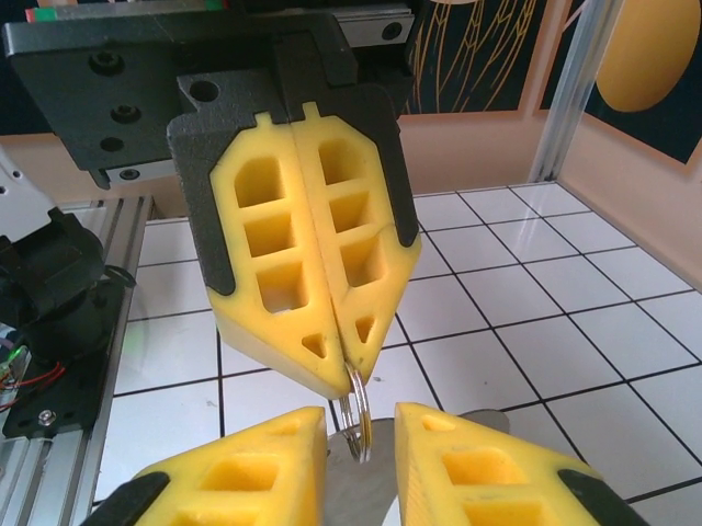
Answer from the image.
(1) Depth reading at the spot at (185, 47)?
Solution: 3.7 inches.
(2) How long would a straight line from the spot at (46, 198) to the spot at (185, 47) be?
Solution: 13.7 inches.
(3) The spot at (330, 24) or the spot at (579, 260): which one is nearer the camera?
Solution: The spot at (330, 24).
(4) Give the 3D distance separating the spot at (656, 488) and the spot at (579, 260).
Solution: 12.6 inches.
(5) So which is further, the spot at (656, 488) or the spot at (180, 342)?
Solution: The spot at (180, 342).
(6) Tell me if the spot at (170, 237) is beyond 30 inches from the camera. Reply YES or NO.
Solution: NO.
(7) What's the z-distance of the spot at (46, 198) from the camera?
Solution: 14.3 inches.
